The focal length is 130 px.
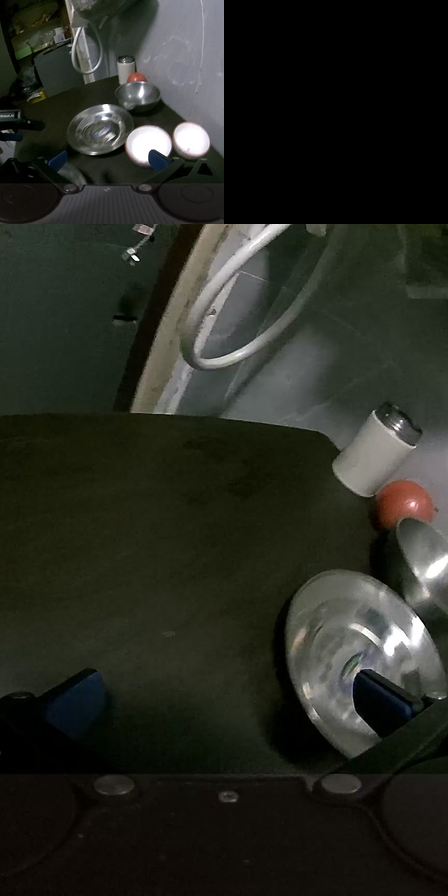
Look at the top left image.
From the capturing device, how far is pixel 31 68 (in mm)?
1506

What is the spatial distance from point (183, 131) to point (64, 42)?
1220 mm

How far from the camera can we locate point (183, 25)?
20.0cm

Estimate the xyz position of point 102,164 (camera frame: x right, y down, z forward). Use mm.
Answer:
(-20, 106, 245)

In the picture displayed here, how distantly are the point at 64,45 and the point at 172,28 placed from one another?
36.16 inches

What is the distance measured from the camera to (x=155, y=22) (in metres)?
0.27

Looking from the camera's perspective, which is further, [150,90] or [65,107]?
[65,107]

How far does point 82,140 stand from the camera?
0.30 m

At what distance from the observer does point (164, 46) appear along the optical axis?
0.29 m

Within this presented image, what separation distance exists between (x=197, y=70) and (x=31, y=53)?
1.97 meters

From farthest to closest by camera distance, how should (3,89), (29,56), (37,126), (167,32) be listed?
(29,56) > (3,89) > (167,32) > (37,126)

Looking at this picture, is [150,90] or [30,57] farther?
[30,57]

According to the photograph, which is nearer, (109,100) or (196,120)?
(196,120)

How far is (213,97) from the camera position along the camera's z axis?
20.6 cm

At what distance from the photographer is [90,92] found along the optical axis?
0.48 m

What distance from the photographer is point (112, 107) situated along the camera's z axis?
0.34 meters

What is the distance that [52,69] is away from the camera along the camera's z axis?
0.98 m

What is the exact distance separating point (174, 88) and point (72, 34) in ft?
2.23

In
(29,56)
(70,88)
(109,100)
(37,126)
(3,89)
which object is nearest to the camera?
(37,126)

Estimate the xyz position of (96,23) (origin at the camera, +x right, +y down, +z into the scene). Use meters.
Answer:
(-0.051, -0.316, 0.371)

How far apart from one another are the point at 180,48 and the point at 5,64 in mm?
2068

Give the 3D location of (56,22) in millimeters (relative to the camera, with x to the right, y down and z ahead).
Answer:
(-809, -1335, 1419)

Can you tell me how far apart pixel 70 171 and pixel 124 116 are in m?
0.18
